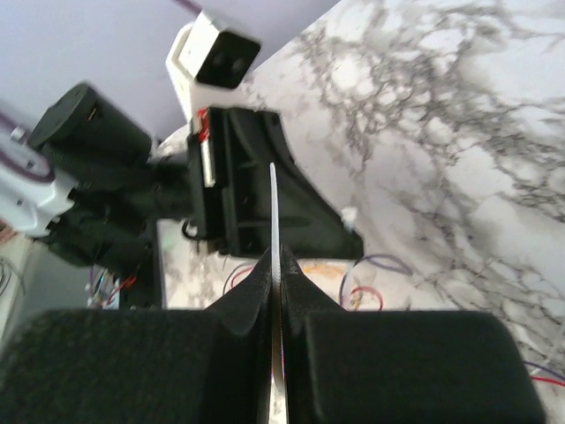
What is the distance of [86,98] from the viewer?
22.7 cm

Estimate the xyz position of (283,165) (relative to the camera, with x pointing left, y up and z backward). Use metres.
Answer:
(0.000, 0.032, -0.228)

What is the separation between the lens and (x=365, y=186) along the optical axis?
361mm

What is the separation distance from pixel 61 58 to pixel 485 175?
0.661 meters

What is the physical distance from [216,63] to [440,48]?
1.025ft

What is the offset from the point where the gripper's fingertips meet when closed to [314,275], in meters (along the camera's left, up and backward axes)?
(-0.035, -0.042, -0.189)

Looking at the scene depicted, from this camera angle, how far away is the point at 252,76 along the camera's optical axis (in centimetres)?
62.3

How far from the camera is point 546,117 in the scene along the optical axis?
29.8 cm

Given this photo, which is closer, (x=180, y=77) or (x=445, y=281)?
(x=180, y=77)

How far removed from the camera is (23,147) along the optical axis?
0.832 feet

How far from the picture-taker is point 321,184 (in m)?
0.396

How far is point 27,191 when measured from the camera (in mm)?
287

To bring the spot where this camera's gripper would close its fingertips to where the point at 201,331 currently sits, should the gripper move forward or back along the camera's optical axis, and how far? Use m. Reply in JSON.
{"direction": "back", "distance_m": 0.117}

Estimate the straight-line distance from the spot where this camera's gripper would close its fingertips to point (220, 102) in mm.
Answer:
137

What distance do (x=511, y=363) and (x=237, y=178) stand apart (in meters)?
0.201

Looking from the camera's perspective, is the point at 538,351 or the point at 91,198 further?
the point at 91,198

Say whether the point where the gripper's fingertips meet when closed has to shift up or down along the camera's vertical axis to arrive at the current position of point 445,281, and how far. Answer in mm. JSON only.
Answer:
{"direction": "down", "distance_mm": 35}

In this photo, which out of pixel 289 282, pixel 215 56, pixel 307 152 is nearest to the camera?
pixel 289 282

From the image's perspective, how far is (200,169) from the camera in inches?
8.72

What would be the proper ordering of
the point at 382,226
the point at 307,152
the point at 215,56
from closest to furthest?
the point at 215,56, the point at 382,226, the point at 307,152

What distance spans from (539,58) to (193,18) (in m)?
0.510

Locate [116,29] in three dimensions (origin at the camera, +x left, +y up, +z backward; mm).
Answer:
(278, 306, -569)

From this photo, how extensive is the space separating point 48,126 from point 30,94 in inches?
19.47

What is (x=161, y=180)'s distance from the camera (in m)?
0.259

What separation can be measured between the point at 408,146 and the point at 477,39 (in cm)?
15.6

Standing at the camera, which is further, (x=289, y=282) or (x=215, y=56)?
(x=215, y=56)

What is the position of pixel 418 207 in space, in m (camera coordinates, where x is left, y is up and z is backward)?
(-0.123, 0.006, -0.318)
